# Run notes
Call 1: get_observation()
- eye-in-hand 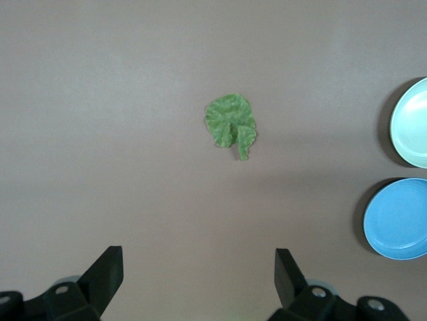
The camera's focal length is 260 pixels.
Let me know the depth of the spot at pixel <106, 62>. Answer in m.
approximately 0.535 meters
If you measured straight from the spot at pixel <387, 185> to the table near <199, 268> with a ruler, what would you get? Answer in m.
approximately 0.466 meters
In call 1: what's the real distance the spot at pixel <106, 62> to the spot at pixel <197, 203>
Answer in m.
approximately 0.359 meters
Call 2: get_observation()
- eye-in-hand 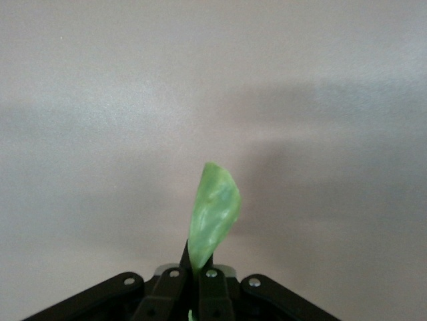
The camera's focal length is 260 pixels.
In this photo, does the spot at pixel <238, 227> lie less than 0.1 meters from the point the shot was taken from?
no
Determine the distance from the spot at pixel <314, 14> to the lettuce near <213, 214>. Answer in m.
approximately 0.175 meters
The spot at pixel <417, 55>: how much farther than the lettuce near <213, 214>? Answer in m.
approximately 0.064 meters
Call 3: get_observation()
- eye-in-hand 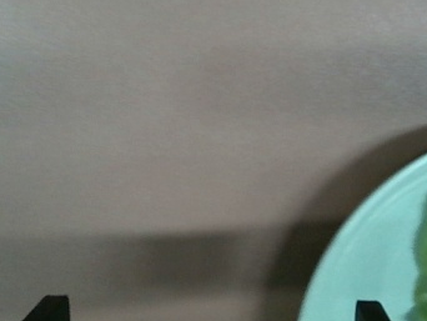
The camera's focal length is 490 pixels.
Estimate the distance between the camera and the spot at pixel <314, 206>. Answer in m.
approximately 0.210 meters
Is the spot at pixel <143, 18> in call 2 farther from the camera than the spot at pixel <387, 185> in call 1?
no
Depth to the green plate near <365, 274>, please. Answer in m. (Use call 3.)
approximately 0.208 meters
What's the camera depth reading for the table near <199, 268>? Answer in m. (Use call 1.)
approximately 0.619 meters
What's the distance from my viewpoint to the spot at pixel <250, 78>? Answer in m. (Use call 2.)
approximately 0.213 meters
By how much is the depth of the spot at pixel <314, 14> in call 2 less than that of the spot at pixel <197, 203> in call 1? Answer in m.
0.390 meters
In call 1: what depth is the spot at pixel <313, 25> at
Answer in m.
approximately 0.524 meters
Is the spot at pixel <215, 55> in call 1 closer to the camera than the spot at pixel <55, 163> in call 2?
no
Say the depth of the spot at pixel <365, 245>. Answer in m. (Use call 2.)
approximately 0.237 meters
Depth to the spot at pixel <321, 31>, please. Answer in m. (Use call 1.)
approximately 0.526 meters
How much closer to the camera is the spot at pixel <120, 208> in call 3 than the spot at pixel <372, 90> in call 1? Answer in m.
0.342 meters
